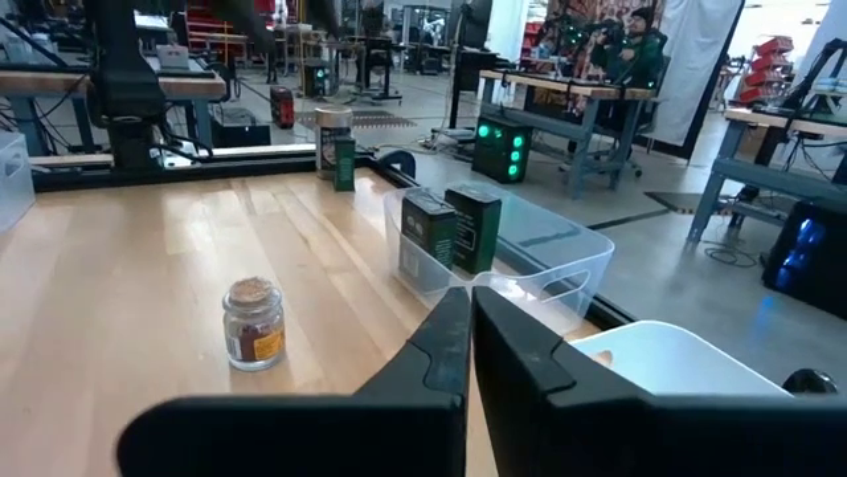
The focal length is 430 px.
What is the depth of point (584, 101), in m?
3.482
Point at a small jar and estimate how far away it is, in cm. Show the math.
Location: (254, 329)
Edge pixels: (250, 279), (257, 370)
Size in the image = √((257 − 250)² + (370 − 279)²) = 91 px
Physical size ≈ 6.7 cm
Distance = focal length × physical size ÷ size in the image = 430 × 6.7 ÷ 91 = 31.7 cm
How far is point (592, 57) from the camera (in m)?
3.364
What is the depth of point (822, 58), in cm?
237.2
